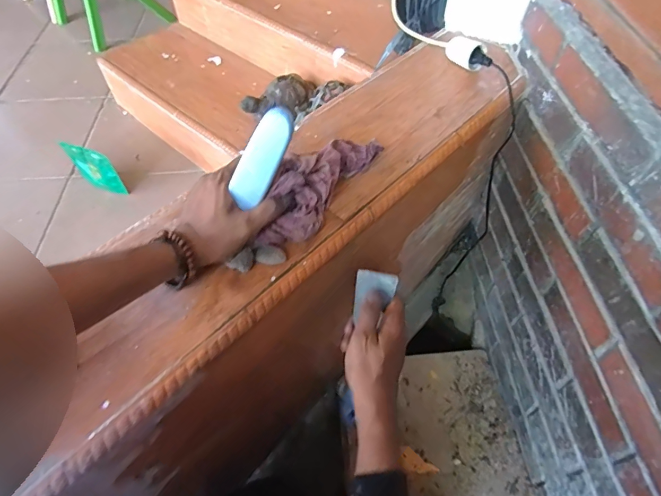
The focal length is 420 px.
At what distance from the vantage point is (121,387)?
1.299 feet

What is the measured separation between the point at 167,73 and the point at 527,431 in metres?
1.296

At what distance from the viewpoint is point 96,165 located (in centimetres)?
110.5

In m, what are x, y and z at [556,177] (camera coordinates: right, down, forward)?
(0.337, -0.106, 0.626)

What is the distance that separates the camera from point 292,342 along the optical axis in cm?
57.3

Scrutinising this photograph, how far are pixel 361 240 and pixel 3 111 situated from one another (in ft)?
4.855

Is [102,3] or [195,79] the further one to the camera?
[102,3]

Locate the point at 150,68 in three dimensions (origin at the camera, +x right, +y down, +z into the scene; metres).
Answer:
(-0.548, -0.545, 1.277)

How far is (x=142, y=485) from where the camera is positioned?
47.4cm

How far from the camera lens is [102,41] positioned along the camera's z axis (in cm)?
153.7

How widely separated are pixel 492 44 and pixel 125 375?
2.516 ft

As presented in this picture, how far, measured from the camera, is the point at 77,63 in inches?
59.19

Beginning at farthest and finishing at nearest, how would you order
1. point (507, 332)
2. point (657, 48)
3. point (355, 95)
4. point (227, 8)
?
point (227, 8), point (507, 332), point (355, 95), point (657, 48)

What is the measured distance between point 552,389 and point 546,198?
29.9cm

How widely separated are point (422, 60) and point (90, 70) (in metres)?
1.308

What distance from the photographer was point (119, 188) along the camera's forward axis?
3.824 feet

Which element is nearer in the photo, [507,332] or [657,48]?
[657,48]

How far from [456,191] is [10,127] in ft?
4.671

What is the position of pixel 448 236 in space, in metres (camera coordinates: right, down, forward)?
(0.244, -0.024, 0.872)

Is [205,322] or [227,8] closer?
[205,322]

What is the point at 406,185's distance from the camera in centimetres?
55.8

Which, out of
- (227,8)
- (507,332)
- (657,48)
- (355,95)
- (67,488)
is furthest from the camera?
(227,8)

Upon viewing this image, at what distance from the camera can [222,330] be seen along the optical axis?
430 millimetres
